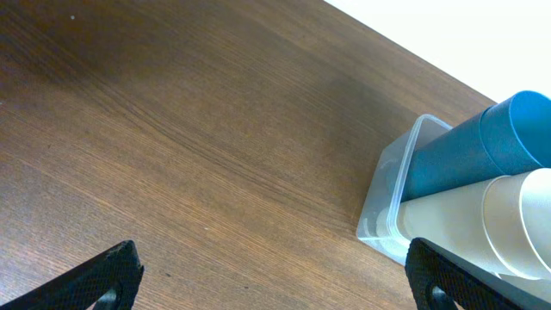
right of the claw: the blue cup at [496, 145]? True or false?
True.
find the forward offset of the blue cup at [496, 145] from the fingertips along the approach axis
Tell me briefly.
Roughly 6.8in ahead of the tips.
